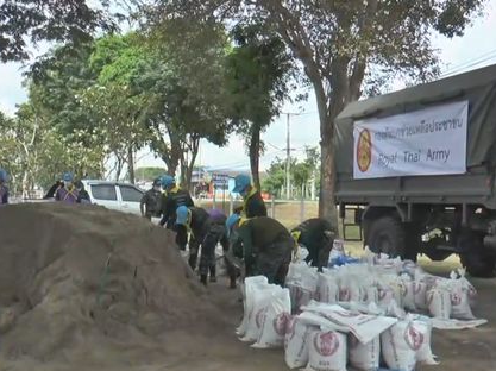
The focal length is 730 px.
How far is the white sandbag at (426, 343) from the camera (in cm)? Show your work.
Opposite edges: (419, 315), (429, 364)
Physical size ≈ 39.0 cm
Apparent size = √((429 − 419)² + (364 − 315)²) = 50 px
Distance from the camera = focal length × physical size ÷ apparent size = 730 × 39.0 ÷ 50 = 569.4 cm
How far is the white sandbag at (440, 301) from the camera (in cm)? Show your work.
Opposite edges: (438, 287), (438, 319)
Physical size ≈ 33.4 cm
Apparent size = 319 − 287 = 32 px
Distance from the camera = focal length × physical size ÷ apparent size = 730 × 33.4 ÷ 32 = 761.9 cm
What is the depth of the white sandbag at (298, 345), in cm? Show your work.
Opposite edges: (298, 316), (290, 368)
Physical size ≈ 40.5 cm
Apparent size = √((298 − 290)² + (368 − 316)²) = 53 px
Distance from the camera = focal length × physical size ÷ apparent size = 730 × 40.5 ÷ 53 = 557.8 cm
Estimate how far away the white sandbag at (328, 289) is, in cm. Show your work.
Opposite edges: (327, 273), (327, 302)
Physical size ≈ 29.9 cm
Apparent size = 302 − 273 = 29 px
Distance from the camera = focal length × physical size ÷ apparent size = 730 × 29.9 ÷ 29 = 752.7 cm
